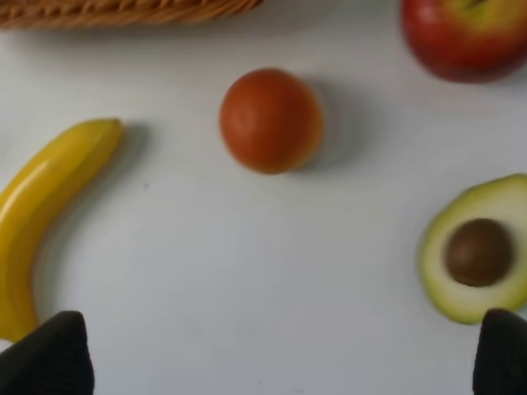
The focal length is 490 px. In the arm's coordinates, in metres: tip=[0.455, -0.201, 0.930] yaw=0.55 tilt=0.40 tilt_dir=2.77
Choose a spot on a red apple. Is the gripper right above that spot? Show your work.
Red apple: at (465, 40)
Where the gripper would land: (349, 222)
Gap right in the picture: about 0.062 m
Gap up in the picture: about 0.101 m
Picture right, in the arm's axes = (cos(yaw), sin(yaw)) = (cos(0.55), sin(0.55)) = (0.853, 0.523)
Picture up, in the arm's axes = (-sin(yaw), cos(yaw)) = (-0.523, 0.853)
Move = gap right * picture right + gap up * picture up = 0.062 * (0.853, 0.523) + 0.101 * (-0.523, 0.853) = (0.000, 0.119) m
New position = tip + move = (0.455, -0.201) + (0.000, 0.119) = (0.455, -0.082) m
Length of the move = sqrt(0.000^2 + 0.119^2) = 0.119 m
Lined up (within 0.02 m)? 0.119 >= 0.02, so no
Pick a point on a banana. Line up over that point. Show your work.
Banana: at (68, 162)
Where the gripper would land: (349, 222)
Gap right in the picture: about -0.185 m
Gap up in the picture: about 0.041 m
Picture right, in the arm's axes = (cos(yaw), sin(yaw)) = (cos(0.55), sin(0.55)) = (0.853, 0.523)
Picture up, in the arm's axes = (-sin(yaw), cos(yaw)) = (-0.523, 0.853)
Move = gap right * picture right + gap up * picture up = -0.185 * (0.853, 0.523) + 0.041 * (-0.523, 0.853) = (-0.179, -0.062) m
New position = tip + move = (0.455, -0.201) + (-0.179, -0.062) = (0.276, -0.263) m
Length of the move = sqrt((-0.179)^2 + (-0.062)^2) = 0.189 m
Already lined up (within 0.02 m)? 0.189 >= 0.02, so no
